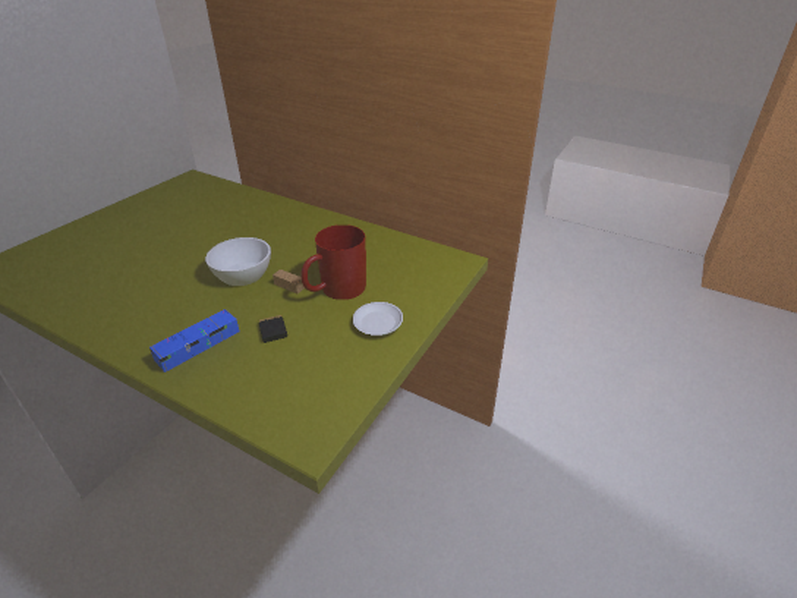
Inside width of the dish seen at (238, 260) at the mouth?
9.9 cm

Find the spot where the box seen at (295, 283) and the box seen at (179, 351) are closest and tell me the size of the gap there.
10.8 cm

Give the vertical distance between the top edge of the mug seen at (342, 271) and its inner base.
9.5 cm

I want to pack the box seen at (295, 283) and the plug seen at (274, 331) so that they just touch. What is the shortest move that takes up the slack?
6.2 cm

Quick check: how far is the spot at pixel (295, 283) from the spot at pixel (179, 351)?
20.4 cm

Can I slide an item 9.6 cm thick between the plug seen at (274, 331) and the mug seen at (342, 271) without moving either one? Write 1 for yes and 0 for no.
0

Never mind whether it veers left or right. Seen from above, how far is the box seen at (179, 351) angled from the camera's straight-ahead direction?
45°

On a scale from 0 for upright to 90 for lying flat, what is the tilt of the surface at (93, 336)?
90°

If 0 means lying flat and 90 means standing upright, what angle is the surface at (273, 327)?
0°

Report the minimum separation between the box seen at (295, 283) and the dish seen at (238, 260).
2.0 cm

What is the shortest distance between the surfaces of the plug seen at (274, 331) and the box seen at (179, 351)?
2.9 cm

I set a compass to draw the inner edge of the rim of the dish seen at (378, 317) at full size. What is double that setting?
7.4 cm

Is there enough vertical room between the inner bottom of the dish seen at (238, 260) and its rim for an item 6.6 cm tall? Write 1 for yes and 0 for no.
0

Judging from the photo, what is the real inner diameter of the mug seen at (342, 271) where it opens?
7.8 cm

